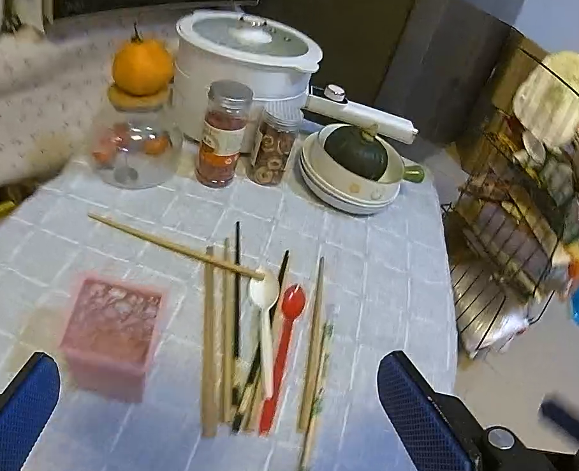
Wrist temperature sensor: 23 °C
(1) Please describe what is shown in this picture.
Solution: The picture shows a table with a pale covering on which chopsticks, a white spoon and a red spoon are laid out beside a pink container, with jars, stacked bowls and a white cooking pot behind them.
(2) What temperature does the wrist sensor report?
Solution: 23 °C
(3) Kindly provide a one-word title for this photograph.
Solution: Tableware
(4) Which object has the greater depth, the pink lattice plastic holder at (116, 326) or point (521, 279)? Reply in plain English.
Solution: point (521, 279)
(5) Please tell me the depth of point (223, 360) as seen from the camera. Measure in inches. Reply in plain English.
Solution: Estimated at 15.0 inches.
